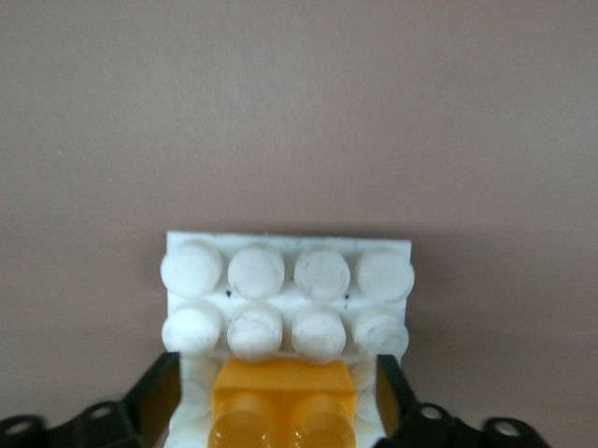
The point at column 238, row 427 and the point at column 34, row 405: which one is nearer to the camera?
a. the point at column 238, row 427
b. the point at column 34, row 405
a. the point at column 238, row 427

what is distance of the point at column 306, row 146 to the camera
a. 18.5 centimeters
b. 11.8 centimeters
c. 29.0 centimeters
a. 18.5 centimeters

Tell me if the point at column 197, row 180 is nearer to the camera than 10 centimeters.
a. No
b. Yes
a. No

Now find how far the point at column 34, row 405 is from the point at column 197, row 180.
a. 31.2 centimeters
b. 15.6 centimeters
b. 15.6 centimeters

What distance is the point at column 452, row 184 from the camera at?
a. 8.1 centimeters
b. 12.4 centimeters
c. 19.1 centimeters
c. 19.1 centimeters

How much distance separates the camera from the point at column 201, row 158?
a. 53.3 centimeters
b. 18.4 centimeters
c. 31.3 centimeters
b. 18.4 centimeters

